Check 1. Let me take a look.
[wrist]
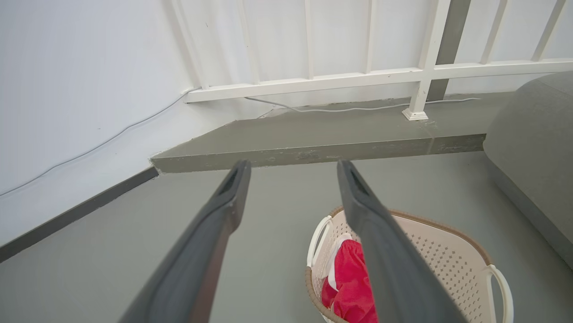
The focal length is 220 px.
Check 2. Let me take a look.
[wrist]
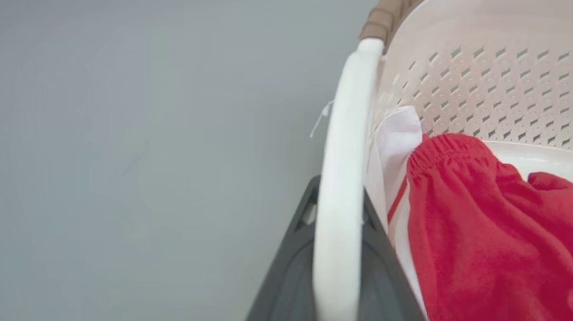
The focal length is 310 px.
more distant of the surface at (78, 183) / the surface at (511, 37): The surface at (78, 183).
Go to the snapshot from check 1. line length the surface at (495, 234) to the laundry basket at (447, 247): 22cm.
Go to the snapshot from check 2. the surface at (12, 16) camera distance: 37cm.
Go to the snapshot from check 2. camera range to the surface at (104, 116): 30cm.
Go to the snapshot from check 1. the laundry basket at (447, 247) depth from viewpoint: 40cm.
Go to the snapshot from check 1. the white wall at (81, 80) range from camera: 59cm.
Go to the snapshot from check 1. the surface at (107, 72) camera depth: 62cm.
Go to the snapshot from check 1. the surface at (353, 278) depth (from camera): 39cm.
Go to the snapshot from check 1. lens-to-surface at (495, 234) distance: 50cm.
